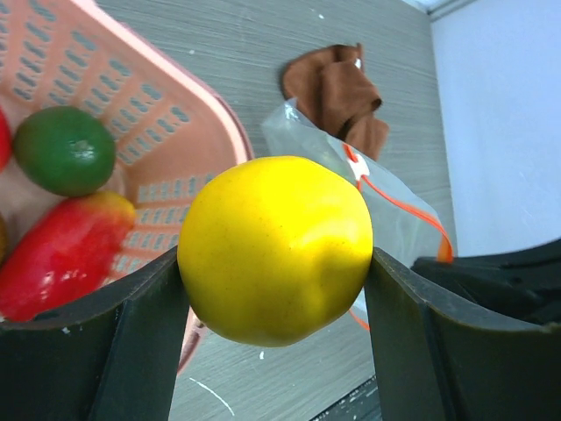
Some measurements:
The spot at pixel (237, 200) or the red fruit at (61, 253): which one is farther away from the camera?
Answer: I think the red fruit at (61, 253).
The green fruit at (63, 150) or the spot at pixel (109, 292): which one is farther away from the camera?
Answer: I think the green fruit at (63, 150).
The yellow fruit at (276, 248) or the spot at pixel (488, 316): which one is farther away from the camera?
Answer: I think the yellow fruit at (276, 248).
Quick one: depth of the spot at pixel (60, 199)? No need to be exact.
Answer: Maybe 29 cm.
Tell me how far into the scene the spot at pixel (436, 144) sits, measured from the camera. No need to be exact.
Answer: Around 77 cm.
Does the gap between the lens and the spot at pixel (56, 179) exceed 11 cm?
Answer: yes
